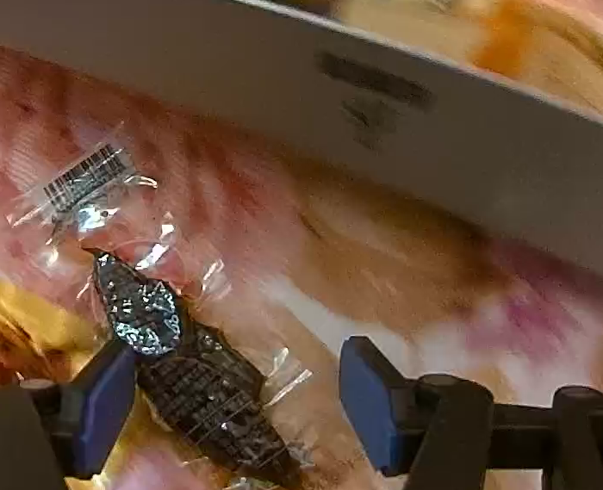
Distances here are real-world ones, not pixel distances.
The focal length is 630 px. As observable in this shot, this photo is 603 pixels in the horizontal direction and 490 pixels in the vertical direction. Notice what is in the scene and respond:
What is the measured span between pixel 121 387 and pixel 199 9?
3.20 inches

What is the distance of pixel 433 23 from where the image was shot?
0.125 metres

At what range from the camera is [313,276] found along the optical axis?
169 millimetres

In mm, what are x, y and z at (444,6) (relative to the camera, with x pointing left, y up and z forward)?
(-32, 51, 131)

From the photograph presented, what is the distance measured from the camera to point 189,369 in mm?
152

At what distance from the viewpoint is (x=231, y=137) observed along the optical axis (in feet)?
0.577

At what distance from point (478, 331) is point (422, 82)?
0.066 metres

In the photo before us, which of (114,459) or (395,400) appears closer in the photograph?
(395,400)

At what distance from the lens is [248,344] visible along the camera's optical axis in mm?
170

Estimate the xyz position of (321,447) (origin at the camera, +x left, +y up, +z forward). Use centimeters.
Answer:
(-0.6, -5.2, 15.7)

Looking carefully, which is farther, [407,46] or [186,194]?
[186,194]

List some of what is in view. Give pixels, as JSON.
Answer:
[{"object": "clear wrapper", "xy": [197, 381]}]

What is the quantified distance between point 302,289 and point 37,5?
0.105m

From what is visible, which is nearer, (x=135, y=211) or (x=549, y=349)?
(x=549, y=349)

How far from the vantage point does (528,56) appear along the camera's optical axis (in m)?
0.126

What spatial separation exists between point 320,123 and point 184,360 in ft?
0.216

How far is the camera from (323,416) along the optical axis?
6.37 inches

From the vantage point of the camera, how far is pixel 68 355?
0.167m
